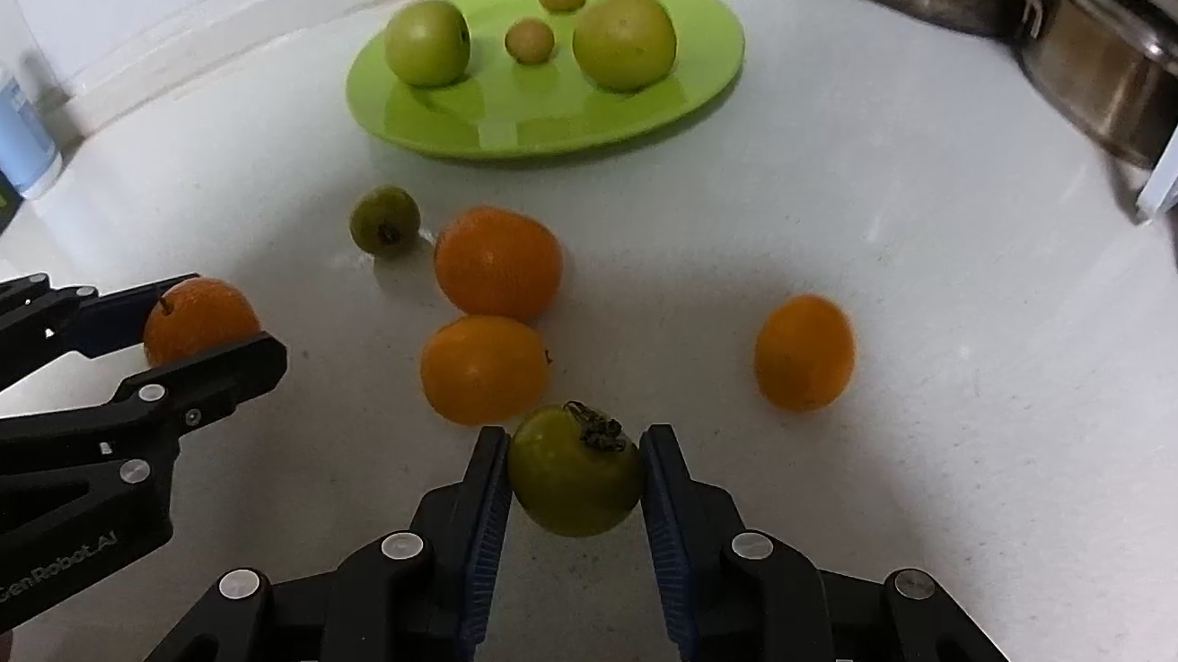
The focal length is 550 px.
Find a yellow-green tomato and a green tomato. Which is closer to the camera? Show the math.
Yellow-green tomato: at (575, 470), depth ≈ 10.3 cm
Green tomato: at (425, 41), depth ≈ 25.5 cm
Compare the depths: 10.3 < 25.5
Closer: yellow-green tomato
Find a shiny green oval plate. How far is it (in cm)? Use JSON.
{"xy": [505, 110], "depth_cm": 26.2}
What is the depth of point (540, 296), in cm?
17.4
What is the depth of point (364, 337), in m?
0.193
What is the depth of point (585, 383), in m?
0.174
